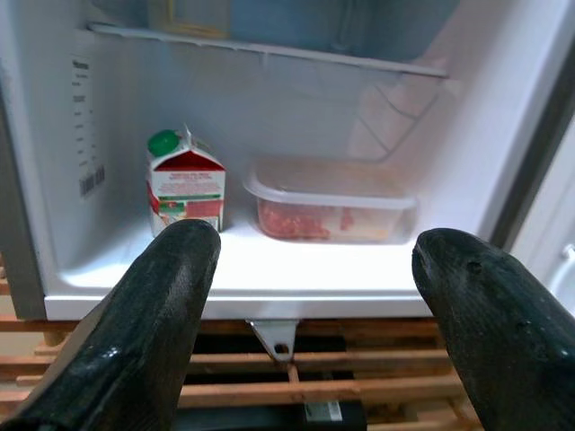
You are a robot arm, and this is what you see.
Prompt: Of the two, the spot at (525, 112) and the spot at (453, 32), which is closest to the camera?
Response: the spot at (525, 112)

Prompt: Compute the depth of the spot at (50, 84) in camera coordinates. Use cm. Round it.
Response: 25 cm

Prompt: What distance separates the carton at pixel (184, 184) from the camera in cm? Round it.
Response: 34 cm

